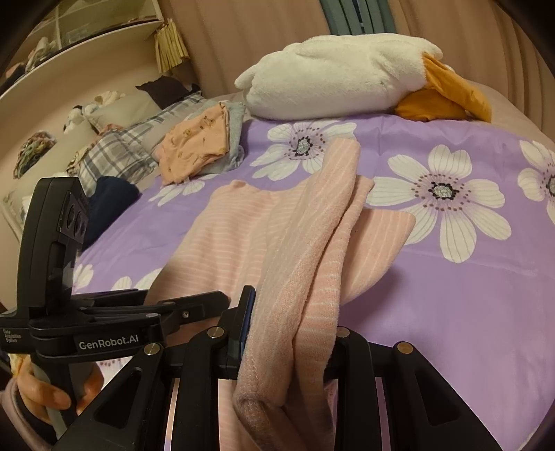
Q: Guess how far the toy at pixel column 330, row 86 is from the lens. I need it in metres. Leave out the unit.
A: 0.33
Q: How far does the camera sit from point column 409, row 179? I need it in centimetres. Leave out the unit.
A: 28
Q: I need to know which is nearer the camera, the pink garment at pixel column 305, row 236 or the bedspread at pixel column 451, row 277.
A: pink garment
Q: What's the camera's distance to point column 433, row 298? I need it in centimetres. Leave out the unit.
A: 15
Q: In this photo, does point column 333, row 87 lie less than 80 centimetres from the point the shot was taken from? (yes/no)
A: yes
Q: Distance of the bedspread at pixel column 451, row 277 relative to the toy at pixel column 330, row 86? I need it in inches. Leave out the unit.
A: 15
